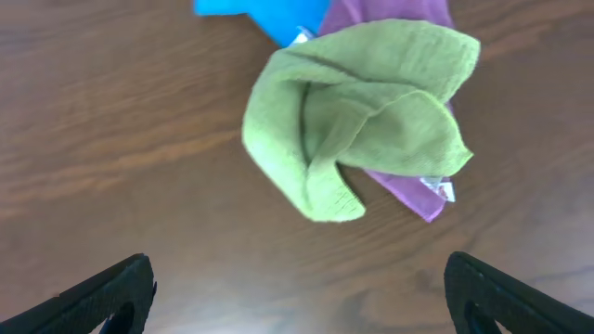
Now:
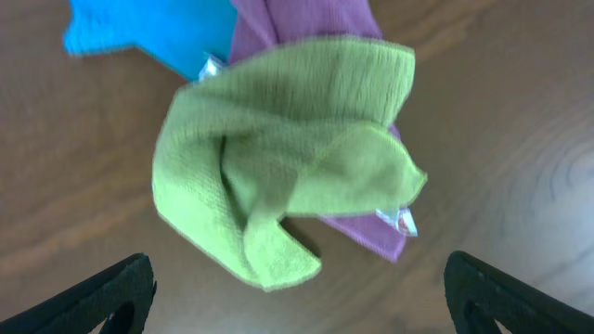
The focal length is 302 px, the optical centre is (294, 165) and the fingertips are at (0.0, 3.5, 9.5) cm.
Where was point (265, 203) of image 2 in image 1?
[329, 144]
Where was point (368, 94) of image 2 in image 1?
[433, 70]
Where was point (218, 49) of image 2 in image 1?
[311, 25]
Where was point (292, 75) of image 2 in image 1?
[371, 46]
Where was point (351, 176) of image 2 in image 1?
[404, 137]
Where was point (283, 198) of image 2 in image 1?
[345, 140]
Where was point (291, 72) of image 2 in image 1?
[370, 43]
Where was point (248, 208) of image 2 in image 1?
[314, 150]
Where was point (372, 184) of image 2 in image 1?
[421, 149]
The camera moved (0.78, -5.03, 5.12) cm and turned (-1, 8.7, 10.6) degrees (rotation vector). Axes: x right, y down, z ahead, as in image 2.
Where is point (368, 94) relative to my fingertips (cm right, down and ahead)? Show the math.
Match in image 1: (433, 70)
Lens distortion: small
Corrected for the turn = (433, 70) rotated by (1, -8.7, -10.6) degrees = (363, 50)
Shift in y = 50 − 94 = -44 px
Pixels from centre = 50 − 165 = -115 px
Depth = (focal length × move down − pixels from centre × move ahead) / shift = (302 × (-5.03) − (-115) × 5.12) / (-44) = (-1519.06 − (-588.8)) / (-44) = -930.26 / (-44) = 21.1 cm
Right of the camera = (x − centre x) × depth / focal length = (368 − 294) × 21.1 / 302 = 5.2 cm
Down from the camera = (y − centre y) × depth / focal length = (94 − 165) × 21.1 / 302 = -5.0 cm
From the fingertips = (right, down, depth) − fingertips = (5.2, -5.0, 21.1) − (0.0, 3.5, 9.5) = (5.2, -8.5, 11.6) cm
If I closed now, would that point be between the fingertips? no
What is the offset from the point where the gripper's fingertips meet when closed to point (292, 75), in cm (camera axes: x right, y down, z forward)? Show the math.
Match in image 1: (371, 46)
Lens distortion: small
Corrected for the turn = (371, 46) rotated by (1, -8.7, -10.6) degrees = (301, 35)
Shift in y = 35 − 75 = -40 px
Pixels from centre = 35 − 165 = -130 px
Depth = (focal length × move down − pixels from centre × move ahead) / shift = (302 × (-5.03) − (-130) × 5.12) / (-40) = (-1519.06 − (-665.6)) / (-40) = -853.46 / (-40) = 21.3 cm
Right of the camera = (x − centre x) × depth / focal length = (292 − 294) × 21.3 / 302 = -0.1 cm
Down from the camera = (y − centre y) × depth / focal length = (75 − 165) × 21.3 / 302 = -6.3 cm
From the fingertips = (right, down, depth) − fingertips = (-0.1, -6.3, 21.3) − (0.0, 3.5, 9.5) = (-0.1, -9.8, 11.8) cm
If I closed now, would that point be between the fingertips? no
